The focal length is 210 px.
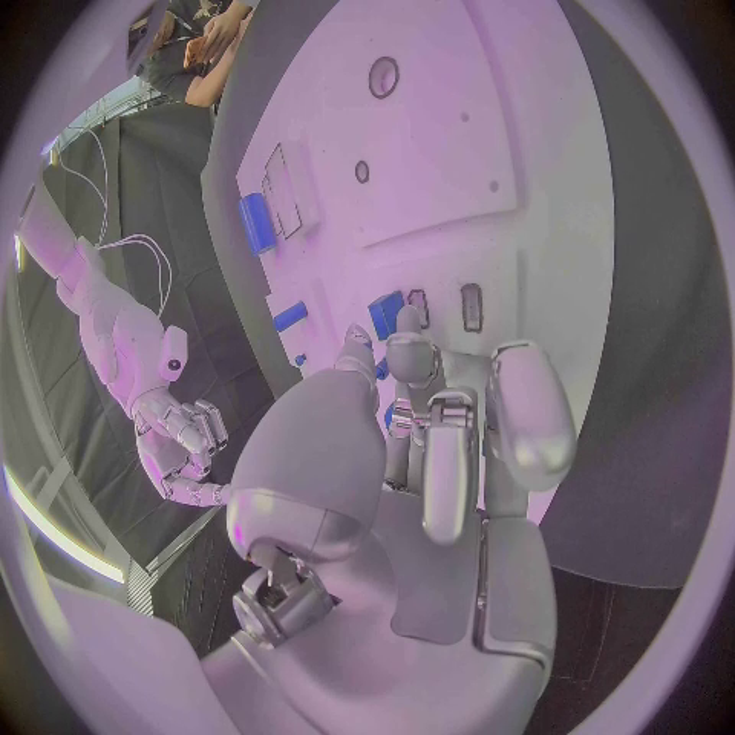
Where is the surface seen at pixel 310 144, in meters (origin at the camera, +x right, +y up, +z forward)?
(-0.052, 0.155, 0.134)

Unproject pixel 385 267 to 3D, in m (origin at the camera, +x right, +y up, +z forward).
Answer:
(0.010, 0.060, 0.146)

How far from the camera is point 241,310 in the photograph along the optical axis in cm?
52.1

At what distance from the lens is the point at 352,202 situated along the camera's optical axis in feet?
0.442

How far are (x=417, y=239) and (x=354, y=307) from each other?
8.3cm

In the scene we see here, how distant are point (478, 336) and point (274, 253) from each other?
26.5 centimetres

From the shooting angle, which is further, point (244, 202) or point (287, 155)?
point (244, 202)

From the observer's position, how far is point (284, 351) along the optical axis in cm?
40.4

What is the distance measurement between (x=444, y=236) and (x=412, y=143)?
0.158ft

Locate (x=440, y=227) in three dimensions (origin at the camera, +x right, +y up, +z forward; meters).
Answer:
(0.041, 0.068, 0.109)

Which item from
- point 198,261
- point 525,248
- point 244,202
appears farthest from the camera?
point 198,261

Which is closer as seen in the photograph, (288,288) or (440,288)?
(440,288)

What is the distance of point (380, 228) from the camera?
12.9cm

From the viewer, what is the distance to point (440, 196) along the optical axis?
0.095m

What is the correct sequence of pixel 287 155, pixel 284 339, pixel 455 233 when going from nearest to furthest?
pixel 455 233
pixel 287 155
pixel 284 339

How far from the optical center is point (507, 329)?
4.03 inches

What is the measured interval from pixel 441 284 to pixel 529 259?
0.172 feet

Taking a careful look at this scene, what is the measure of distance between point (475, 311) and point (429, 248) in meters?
0.042

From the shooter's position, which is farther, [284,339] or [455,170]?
[284,339]

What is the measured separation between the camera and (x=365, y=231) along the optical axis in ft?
0.452

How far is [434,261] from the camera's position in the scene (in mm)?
116

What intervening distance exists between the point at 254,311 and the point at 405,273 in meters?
0.427

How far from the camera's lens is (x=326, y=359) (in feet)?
0.822
